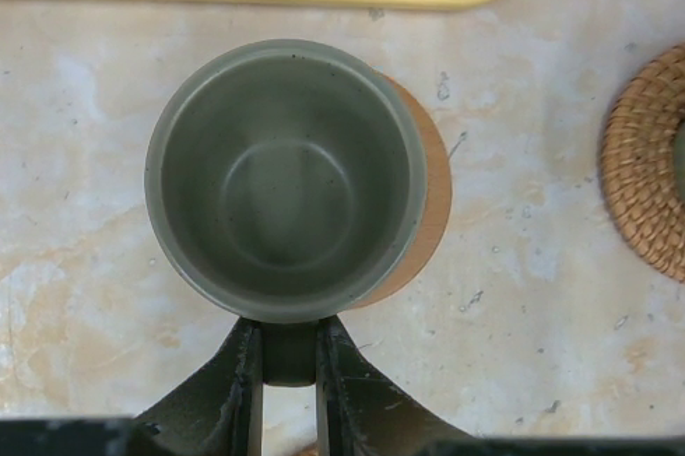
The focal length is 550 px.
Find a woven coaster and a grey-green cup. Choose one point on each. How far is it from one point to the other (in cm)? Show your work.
Woven coaster: at (650, 214), depth: about 20.9 cm
Grey-green cup: at (287, 189), depth: about 15.1 cm
Gap in the image plane: about 14.0 cm
Depth gap = 20.9 - 15.1 = 5.8 cm
Total distance = sqrt(gap in the image plane^2 + depth gap^2) = sqrt(14.0^2 + 5.8^2) = 15.2 cm
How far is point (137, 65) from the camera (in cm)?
19.5
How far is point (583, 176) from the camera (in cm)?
21.2
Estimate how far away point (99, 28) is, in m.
0.19
